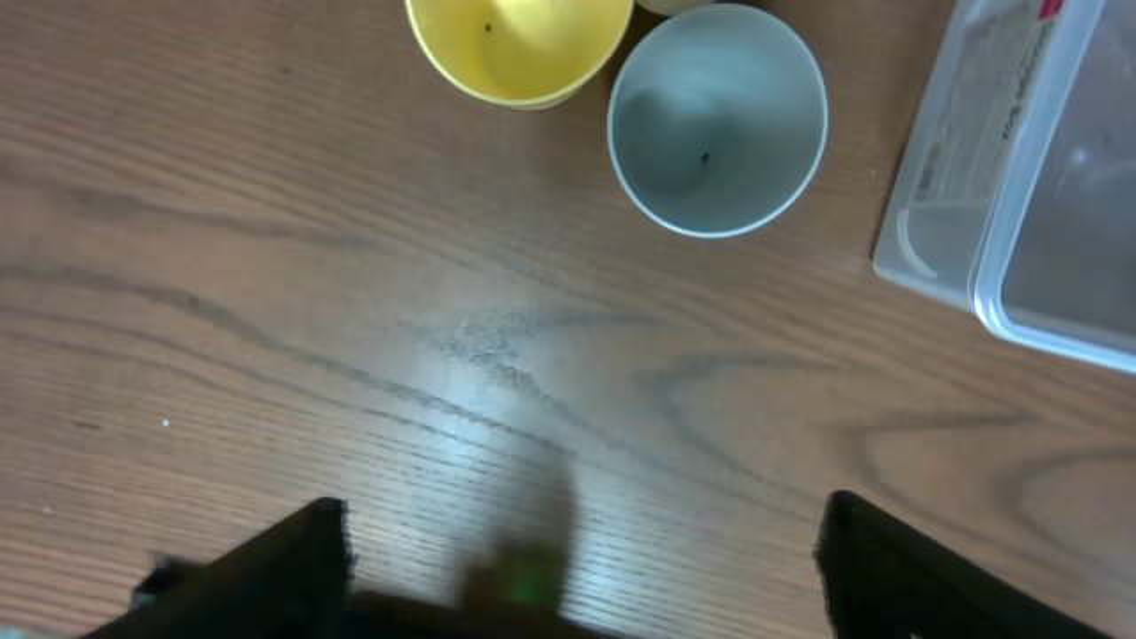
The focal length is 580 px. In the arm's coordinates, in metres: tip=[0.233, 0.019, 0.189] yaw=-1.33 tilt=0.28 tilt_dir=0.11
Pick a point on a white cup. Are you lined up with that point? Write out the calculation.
White cup: pixel (719, 98)
Going straight down, the gripper lands at: (555, 315)
Offset right in the image ≈ 0.075 m
Offset up in the image ≈ 0.105 m
Image right, in the arm's axes = (cos(yaw), sin(yaw)) = (cos(-1.33), sin(-1.33)) = (0.238, -0.971)
Image up, in the arm's axes = (-sin(yaw), cos(yaw)) = (0.971, 0.238)
Move = offset right * image right + offset up * image up = 0.075 * (0.238, -0.971) + 0.105 * (0.971, 0.238) = (0.120, -0.048) m
Goal = tip + move = (0.233, 0.019) + (0.120, -0.048) = (0.353, -0.029) m
Distance to move = sqrt(0.120^2 + (-0.048)^2) = 0.129 m
Lined up (within 0.02 m)? 0.129 >= 0.02, so no
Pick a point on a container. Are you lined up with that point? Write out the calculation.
Container: pixel (1007, 233)
Going straight down, the gripper lands at: (555, 315)
Offset right in the image ≈ 0.149 m
Offset up in the image ≈ 0.047 m
Image right, in the arm's axes = (cos(yaw), sin(yaw)) = (cos(-1.33), sin(-1.33)) = (0.238, -0.971)
Image up, in the arm's axes = (-sin(yaw), cos(yaw)) = (0.971, 0.238)
Move = offset right * image right + offset up * image up = 0.149 * (0.238, -0.971) + 0.047 * (0.971, 0.238) = (0.081, -0.133) m
Goal = tip + move = (0.233, 0.019) + (0.081, -0.133) = (0.314, -0.114) m
Distance to move = sqrt(0.081^2 + (-0.133)^2) = 0.156 m
Lined up (within 0.02 m)? 0.156 >= 0.02, so no
